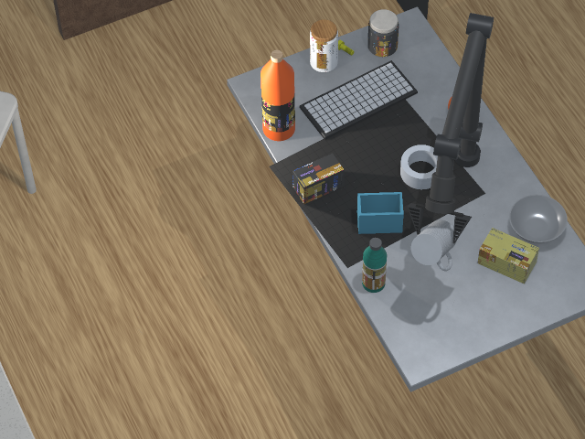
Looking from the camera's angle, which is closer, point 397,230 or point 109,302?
point 397,230

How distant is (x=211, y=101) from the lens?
5831mm

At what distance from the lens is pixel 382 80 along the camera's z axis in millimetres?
4854

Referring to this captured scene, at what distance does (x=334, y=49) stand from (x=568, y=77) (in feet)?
4.328

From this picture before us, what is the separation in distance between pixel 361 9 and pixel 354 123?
1355 millimetres

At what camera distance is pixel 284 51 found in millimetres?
5948

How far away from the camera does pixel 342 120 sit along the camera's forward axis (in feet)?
15.670

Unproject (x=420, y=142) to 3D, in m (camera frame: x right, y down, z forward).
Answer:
(0.346, -0.208, 4.752)

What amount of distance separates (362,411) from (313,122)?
0.925m

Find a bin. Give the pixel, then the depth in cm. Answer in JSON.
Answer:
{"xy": [379, 212], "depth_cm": 461.9}

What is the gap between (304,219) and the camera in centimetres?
555.6

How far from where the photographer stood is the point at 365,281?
4.458 m

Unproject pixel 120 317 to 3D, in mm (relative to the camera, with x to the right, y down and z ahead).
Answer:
(-524, 299, 5360)

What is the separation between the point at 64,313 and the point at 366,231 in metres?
1.216

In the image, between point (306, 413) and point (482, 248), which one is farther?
point (306, 413)

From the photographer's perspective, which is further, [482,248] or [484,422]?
[484,422]

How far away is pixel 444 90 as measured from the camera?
15.923ft

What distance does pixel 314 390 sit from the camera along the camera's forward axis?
17.089 feet
